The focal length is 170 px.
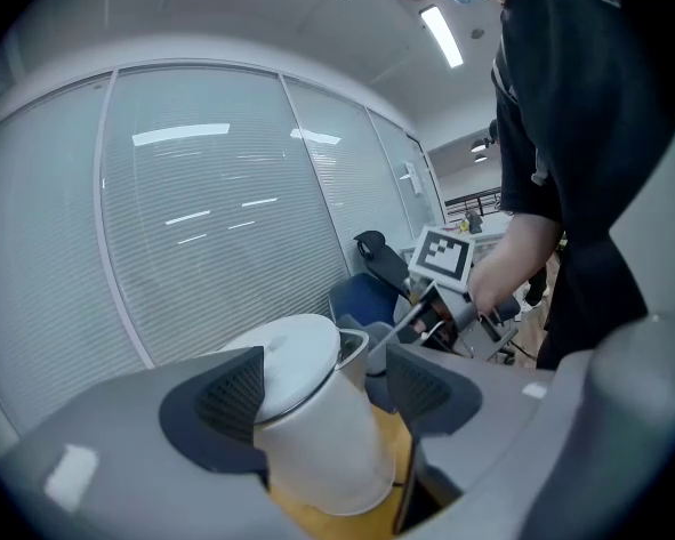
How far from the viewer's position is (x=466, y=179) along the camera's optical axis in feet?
9.527

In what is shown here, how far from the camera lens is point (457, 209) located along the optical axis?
3029mm

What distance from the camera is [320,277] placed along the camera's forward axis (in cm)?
94.1

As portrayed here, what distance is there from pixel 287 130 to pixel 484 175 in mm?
4035

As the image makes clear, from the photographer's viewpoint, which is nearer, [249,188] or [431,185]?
[249,188]

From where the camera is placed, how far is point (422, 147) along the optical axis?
9.152 ft

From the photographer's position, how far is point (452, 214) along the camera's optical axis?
3091mm

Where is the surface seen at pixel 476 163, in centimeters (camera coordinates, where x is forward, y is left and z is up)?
(269.9, -296.5, 223.0)

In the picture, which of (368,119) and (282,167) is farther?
(368,119)

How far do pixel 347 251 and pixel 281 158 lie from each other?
677 millimetres

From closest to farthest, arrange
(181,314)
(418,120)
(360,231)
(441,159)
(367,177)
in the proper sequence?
(181,314), (360,231), (367,177), (418,120), (441,159)

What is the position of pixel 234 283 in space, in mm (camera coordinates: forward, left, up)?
(654, 428, -59)

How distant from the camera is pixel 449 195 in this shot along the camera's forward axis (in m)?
3.192

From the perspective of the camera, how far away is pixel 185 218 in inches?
20.86

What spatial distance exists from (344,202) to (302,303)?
2.310 feet

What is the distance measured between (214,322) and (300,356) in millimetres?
684

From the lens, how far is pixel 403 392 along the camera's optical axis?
7.4 cm
